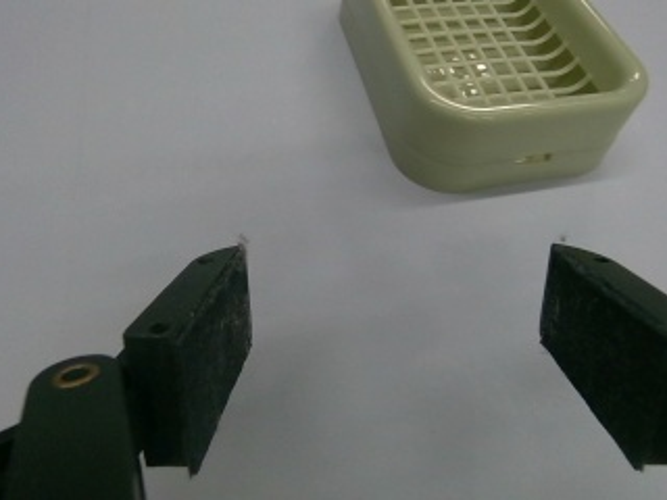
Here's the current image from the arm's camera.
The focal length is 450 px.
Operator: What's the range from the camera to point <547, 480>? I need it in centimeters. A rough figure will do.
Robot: About 11 cm from the camera.
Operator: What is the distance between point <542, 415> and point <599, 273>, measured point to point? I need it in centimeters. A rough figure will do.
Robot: That's roughly 6 cm.
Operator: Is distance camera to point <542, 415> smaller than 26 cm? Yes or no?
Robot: Yes
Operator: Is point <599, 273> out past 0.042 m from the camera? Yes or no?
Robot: Yes
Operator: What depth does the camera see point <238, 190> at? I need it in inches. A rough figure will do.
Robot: Around 6 in.
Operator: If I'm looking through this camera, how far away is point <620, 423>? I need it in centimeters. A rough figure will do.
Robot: The depth is 7 cm.
